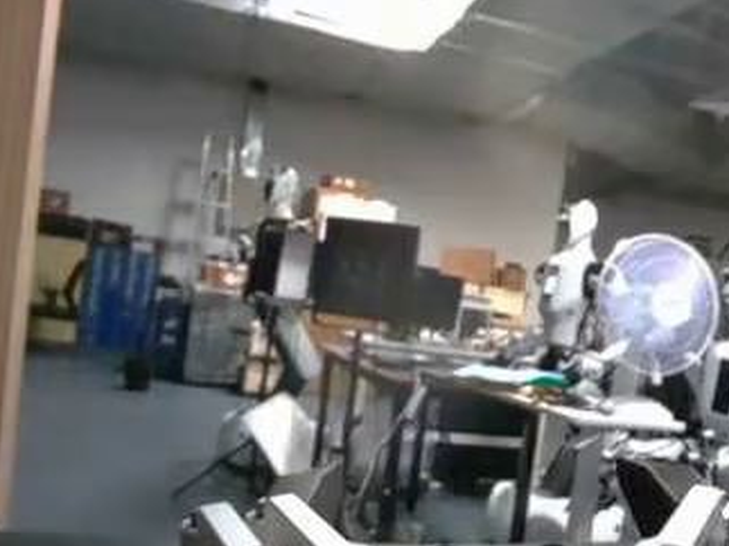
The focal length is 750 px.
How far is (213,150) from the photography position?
813.9 cm

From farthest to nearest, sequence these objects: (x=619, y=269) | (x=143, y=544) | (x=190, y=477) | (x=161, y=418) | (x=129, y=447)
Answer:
(x=161, y=418), (x=129, y=447), (x=190, y=477), (x=619, y=269), (x=143, y=544)

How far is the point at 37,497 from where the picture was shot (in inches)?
127.60

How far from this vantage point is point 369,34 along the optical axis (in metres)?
6.392

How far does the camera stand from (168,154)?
808.9 cm

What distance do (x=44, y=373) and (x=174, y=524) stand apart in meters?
3.513

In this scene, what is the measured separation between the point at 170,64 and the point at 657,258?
23.722 feet

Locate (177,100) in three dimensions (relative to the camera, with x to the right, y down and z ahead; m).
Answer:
(-1.919, -1.790, 8.085)

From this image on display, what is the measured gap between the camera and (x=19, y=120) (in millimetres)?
1034

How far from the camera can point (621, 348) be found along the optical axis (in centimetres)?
178.0

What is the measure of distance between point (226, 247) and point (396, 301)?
6.002 metres

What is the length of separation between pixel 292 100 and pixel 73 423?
14.734 ft

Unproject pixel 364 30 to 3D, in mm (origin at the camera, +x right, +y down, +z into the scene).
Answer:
(20, -2045, 6392)

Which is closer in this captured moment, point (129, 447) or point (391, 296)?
point (391, 296)

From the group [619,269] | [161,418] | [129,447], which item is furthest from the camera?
[161,418]

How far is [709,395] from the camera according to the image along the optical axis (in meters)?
2.076

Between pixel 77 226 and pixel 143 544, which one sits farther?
pixel 77 226

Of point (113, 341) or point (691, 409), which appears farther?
point (113, 341)

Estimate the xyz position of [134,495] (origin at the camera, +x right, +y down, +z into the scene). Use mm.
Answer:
(-1008, 987, 3391)

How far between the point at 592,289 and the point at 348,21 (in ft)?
13.687

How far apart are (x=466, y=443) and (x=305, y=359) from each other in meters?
1.039

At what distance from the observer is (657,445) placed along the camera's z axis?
2.118m

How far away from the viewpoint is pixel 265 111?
8080mm
